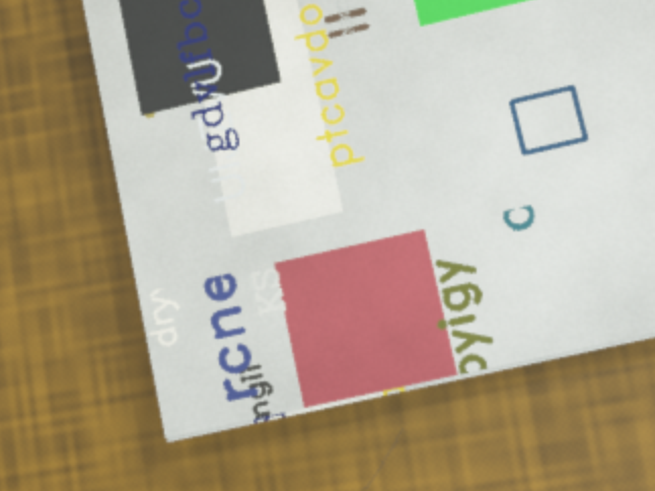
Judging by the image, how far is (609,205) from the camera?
8.17 inches

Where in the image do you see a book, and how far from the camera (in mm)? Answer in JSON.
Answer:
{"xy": [558, 78], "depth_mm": 213}

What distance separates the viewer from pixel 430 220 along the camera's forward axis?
0.693 ft

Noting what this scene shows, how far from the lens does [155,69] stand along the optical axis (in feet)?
0.733

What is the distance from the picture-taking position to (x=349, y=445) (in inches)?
8.67

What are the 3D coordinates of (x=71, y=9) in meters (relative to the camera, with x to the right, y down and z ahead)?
(-0.066, -0.061, 0.244)

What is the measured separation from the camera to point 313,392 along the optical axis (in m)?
0.208

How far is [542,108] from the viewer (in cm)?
21.2

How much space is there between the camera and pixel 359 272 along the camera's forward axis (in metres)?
0.211

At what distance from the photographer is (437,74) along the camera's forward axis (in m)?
0.216
